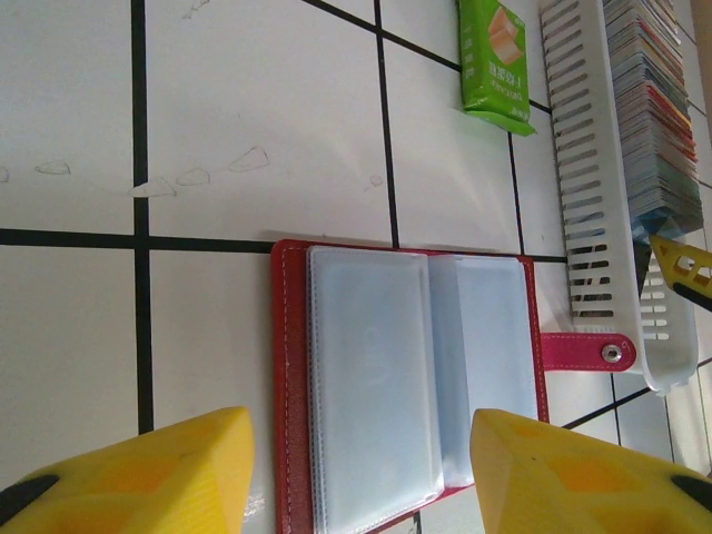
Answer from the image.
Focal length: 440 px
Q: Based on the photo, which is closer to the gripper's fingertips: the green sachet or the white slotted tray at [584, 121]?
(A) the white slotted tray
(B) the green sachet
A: (B)
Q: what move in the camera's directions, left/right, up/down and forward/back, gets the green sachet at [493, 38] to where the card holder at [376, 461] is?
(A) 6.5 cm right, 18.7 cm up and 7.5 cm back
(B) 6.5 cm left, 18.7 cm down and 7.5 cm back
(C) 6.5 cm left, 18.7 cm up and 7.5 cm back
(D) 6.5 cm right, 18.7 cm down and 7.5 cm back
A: (B)
